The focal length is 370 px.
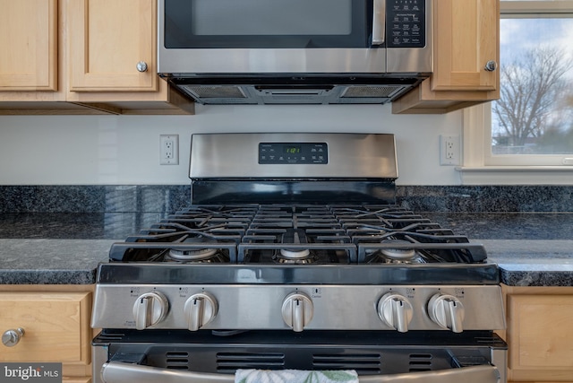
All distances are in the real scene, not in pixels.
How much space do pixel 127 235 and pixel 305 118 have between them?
0.75 meters

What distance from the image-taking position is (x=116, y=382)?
67cm

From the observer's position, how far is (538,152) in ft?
4.64

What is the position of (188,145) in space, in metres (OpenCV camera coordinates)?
(-0.37, -0.17, 1.40)

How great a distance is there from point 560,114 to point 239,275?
55.5 inches

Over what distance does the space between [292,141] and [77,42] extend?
0.71m

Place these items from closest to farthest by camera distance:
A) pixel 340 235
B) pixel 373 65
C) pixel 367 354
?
pixel 367 354 → pixel 340 235 → pixel 373 65

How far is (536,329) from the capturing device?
0.72 meters

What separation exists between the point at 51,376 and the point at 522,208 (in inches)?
59.4

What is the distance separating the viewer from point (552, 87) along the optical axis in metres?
1.42

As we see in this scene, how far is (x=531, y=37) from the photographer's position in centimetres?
141

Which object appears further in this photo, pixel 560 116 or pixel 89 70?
pixel 560 116

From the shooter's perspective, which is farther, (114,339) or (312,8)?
(312,8)

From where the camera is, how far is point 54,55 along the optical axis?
1.08 m

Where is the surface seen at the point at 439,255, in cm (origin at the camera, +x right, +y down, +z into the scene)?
(35, 14, 85)

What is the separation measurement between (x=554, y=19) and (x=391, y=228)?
3.78 ft

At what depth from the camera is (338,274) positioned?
70cm

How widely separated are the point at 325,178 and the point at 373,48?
46 centimetres

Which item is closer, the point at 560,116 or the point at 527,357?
the point at 527,357

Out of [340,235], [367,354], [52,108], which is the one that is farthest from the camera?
[52,108]

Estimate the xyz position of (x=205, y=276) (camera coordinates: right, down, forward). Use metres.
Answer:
(-0.15, 0.16, 0.71)

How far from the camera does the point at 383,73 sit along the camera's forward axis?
1.04 meters

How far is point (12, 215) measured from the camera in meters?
1.33
